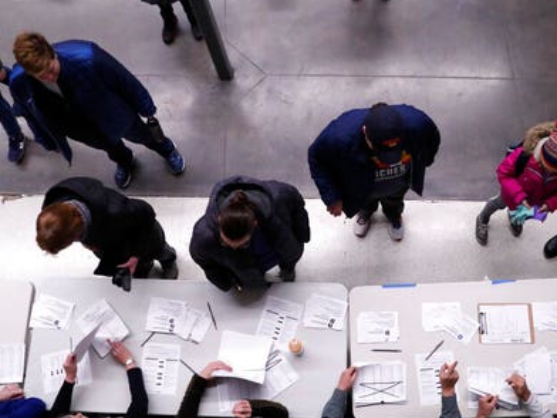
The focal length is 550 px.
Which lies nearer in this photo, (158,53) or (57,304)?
(57,304)

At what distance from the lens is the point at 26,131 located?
433 cm

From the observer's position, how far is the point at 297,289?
2.83 metres

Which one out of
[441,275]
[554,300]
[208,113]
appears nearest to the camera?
[554,300]

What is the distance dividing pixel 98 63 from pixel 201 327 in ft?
4.72

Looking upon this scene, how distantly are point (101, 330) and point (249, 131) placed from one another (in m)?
1.84

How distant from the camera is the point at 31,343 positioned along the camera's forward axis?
293cm

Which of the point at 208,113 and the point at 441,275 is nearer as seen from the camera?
the point at 441,275

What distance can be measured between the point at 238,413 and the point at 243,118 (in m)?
2.23

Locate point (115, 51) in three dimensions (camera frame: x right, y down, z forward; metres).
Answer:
(-1.25, -1.22, 4.48)

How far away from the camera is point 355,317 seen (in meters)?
2.76

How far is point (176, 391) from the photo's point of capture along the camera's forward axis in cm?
276

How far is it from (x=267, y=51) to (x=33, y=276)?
231 cm

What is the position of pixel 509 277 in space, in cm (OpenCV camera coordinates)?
(150, 45, 347)

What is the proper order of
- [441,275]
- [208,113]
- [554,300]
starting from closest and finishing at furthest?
[554,300]
[441,275]
[208,113]

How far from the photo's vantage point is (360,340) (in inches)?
107

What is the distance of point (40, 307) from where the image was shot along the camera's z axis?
2970 millimetres

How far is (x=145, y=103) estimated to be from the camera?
3268 mm

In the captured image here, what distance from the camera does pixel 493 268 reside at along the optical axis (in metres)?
3.52

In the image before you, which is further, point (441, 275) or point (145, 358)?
point (441, 275)

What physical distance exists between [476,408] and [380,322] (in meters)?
0.61

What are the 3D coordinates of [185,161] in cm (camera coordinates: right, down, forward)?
(-66, -34, 409)

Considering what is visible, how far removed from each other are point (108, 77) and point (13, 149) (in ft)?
5.09
